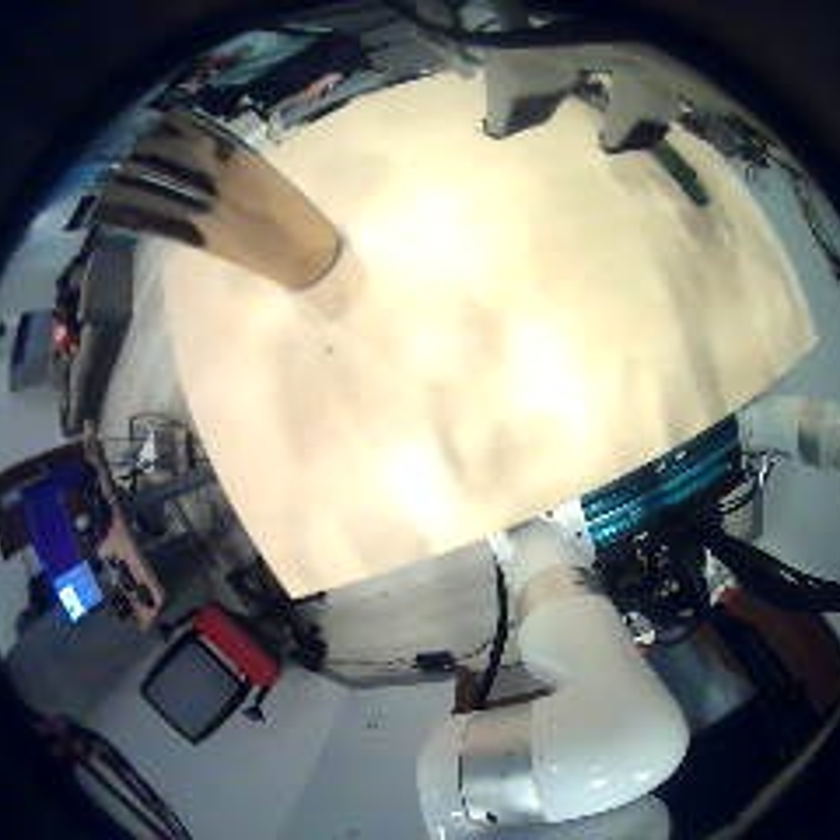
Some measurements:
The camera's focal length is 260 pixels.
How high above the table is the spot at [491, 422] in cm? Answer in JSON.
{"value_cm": 0.0}
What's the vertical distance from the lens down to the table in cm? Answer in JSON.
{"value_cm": 29.7}
